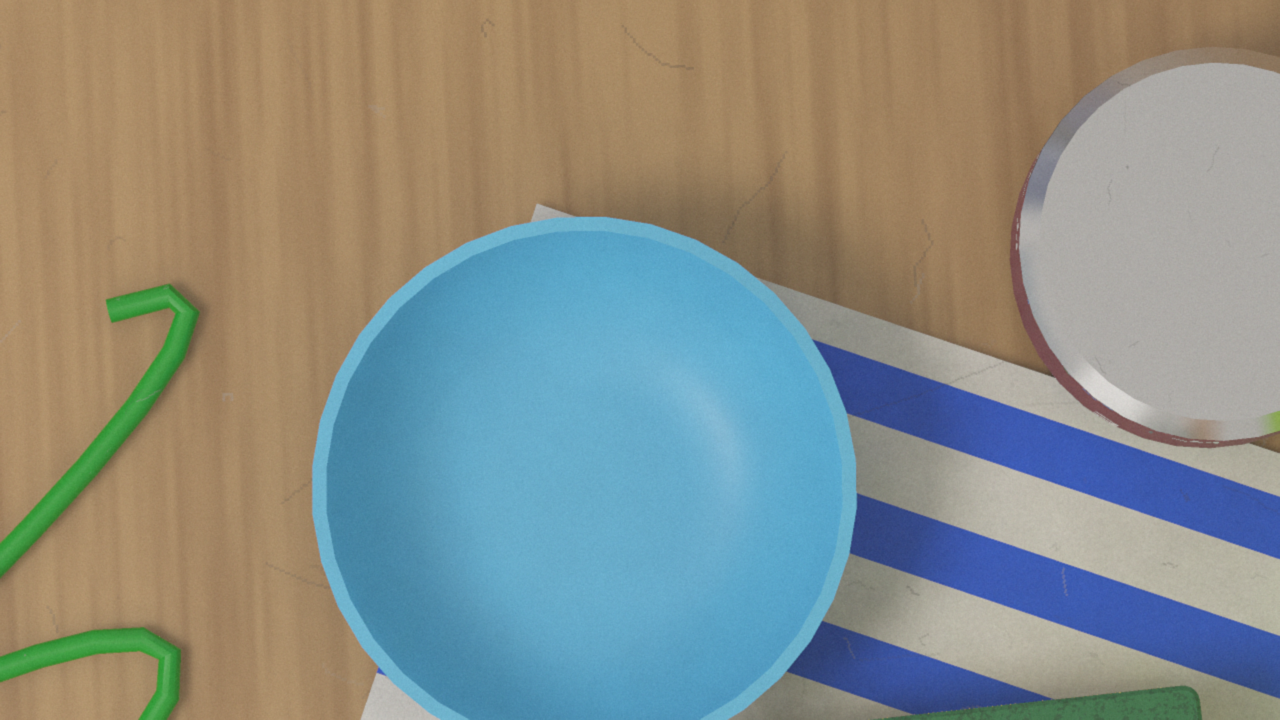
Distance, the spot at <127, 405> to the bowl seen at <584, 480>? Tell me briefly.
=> About 4 in.
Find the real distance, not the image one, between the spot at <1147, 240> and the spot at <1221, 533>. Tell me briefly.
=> Straight line: 3 in.
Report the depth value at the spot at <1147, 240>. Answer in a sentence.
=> Its depth is about 42 in.
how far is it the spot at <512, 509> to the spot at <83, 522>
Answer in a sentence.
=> It comes to 4 in.
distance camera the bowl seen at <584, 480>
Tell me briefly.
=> About 43 in from the camera.
